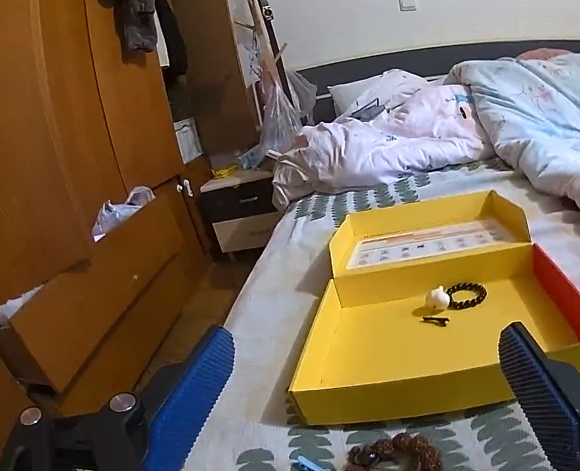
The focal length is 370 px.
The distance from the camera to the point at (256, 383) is 460 mm.
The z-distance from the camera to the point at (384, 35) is 1679 mm.
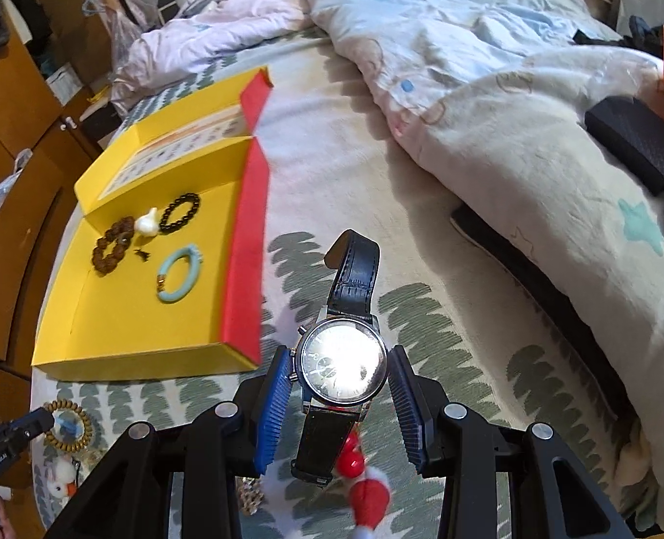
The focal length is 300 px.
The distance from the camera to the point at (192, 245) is 289 mm.
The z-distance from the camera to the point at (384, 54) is 347 mm.
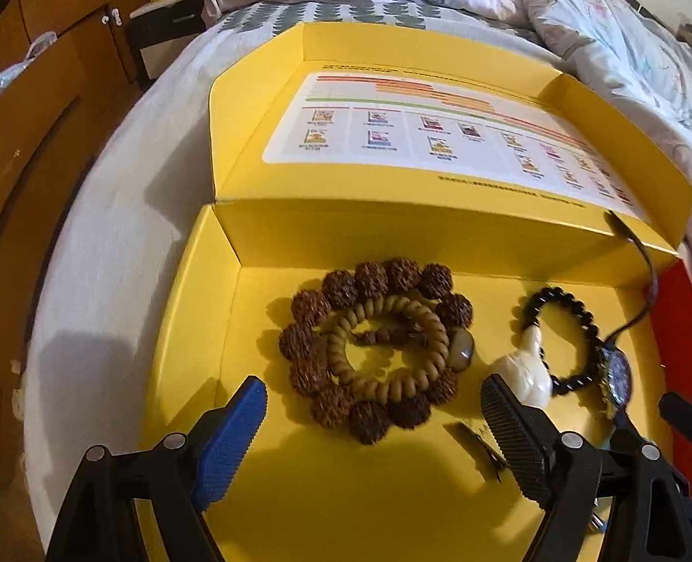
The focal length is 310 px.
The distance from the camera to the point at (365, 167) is 149 mm.
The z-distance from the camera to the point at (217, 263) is 148 mm.
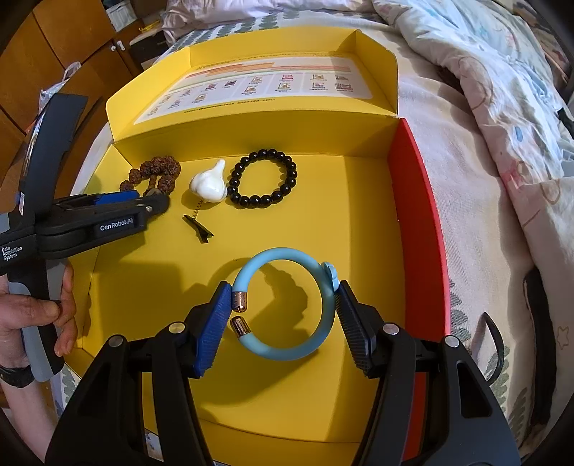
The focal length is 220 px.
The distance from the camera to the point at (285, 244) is 169 mm.
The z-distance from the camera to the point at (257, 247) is 171 mm.
